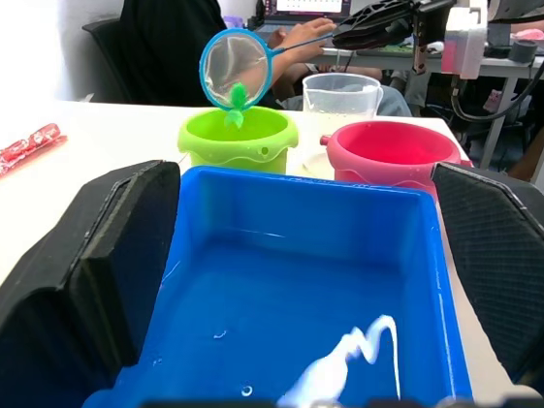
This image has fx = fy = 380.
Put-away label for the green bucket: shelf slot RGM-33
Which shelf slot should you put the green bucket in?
RGM-33
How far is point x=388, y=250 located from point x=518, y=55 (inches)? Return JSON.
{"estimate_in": 37.9}
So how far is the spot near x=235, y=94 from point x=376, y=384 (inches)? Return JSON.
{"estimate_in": 11.2}
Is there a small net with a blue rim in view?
Yes, a small net with a blue rim is in view.
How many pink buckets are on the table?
One.
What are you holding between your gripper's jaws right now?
Nothing; the black jaws are wide apart with no object gripped between them.
